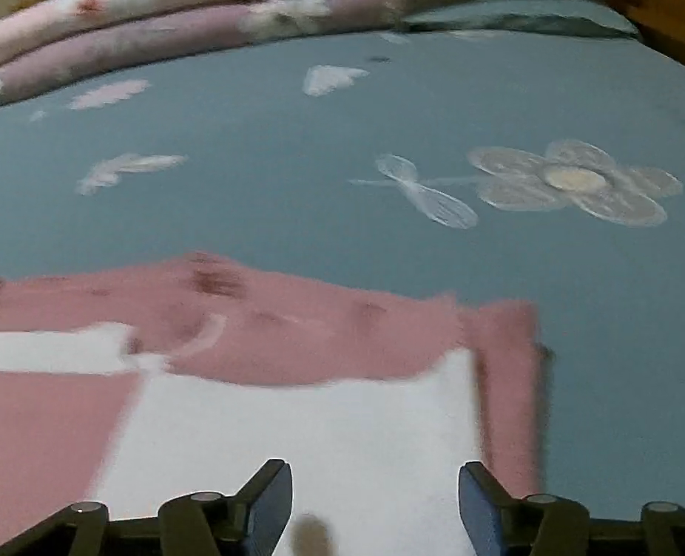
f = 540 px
Which is at a greater distance from the camera, the spot at column 67, row 107 or the spot at column 386, row 402?

spot at column 67, row 107

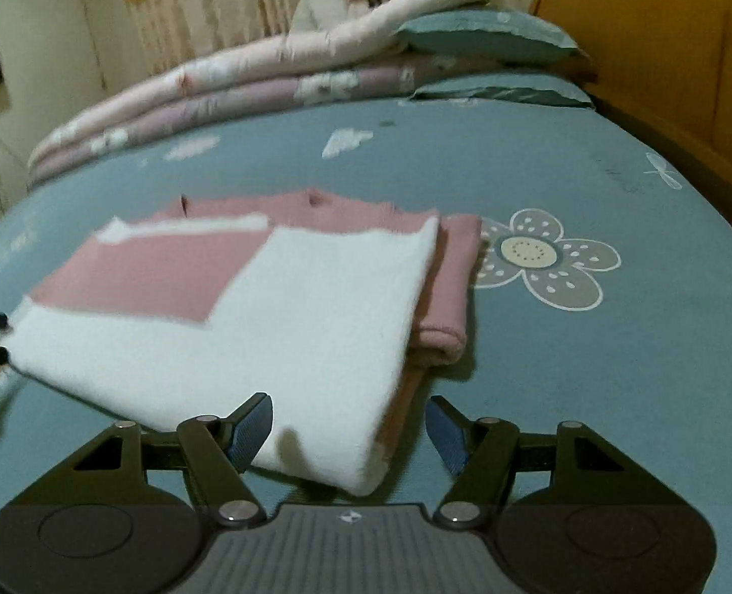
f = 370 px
Which is at a greater distance from the camera, the spot at column 480, row 363 or the spot at column 154, row 170?

spot at column 154, row 170

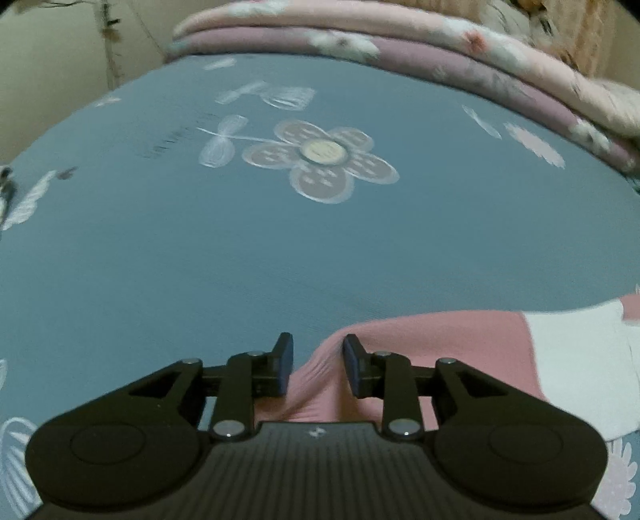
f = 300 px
Which is at a greater distance from the camera, the spot at column 223, row 89 or the spot at column 92, row 306?

spot at column 223, row 89

